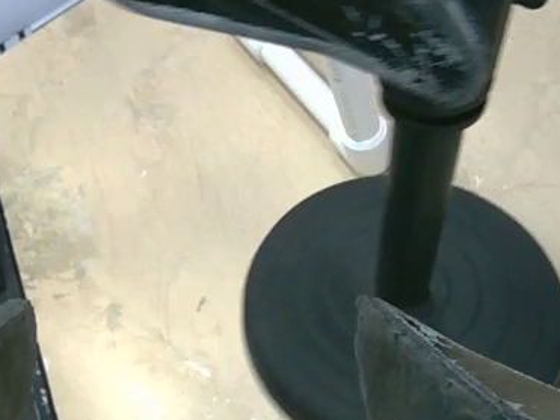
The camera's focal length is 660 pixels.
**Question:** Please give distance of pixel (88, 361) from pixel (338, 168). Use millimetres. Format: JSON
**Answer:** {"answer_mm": 252}

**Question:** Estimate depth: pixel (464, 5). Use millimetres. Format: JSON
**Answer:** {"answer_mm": 115}

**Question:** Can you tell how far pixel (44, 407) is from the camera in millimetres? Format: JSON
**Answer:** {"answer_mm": 498}

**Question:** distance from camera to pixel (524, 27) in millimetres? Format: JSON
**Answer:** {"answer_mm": 547}

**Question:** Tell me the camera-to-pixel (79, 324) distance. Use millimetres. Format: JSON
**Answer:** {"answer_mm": 529}

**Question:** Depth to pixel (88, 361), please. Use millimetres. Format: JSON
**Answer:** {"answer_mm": 509}

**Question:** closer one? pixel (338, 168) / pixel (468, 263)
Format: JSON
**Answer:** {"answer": "pixel (468, 263)"}

